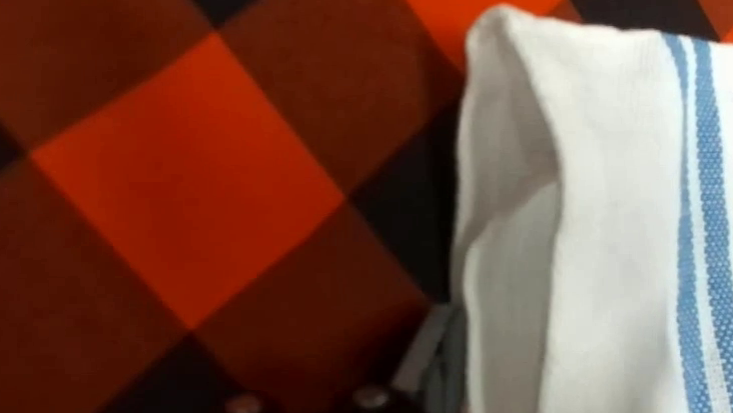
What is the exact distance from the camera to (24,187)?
0.128m

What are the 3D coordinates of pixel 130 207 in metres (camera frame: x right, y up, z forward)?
(-0.040, 0.000, 0.133)

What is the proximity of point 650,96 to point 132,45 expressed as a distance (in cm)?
10.7

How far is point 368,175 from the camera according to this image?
0.493 feet

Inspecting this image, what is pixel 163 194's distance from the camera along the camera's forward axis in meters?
0.136

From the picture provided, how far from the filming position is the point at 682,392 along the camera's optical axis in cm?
16.4

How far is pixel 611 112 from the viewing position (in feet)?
0.494

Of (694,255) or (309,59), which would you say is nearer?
(309,59)

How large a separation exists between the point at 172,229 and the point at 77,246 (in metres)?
0.015

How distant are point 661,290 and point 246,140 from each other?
0.097 metres

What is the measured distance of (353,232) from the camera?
14.8 cm

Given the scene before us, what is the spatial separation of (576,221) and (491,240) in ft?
0.055

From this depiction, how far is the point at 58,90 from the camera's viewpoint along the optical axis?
0.132m

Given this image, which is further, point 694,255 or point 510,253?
point 694,255

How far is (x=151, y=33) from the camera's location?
13.8 cm

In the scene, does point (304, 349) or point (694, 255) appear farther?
point (694, 255)

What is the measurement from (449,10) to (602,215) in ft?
0.186

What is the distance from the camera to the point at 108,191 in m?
0.132

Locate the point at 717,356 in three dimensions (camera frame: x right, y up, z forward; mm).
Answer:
(88, -37, 172)

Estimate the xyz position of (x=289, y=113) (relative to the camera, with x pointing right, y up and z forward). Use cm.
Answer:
(-1.4, 1.8, 14.6)

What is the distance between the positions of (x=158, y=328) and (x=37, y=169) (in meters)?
0.032
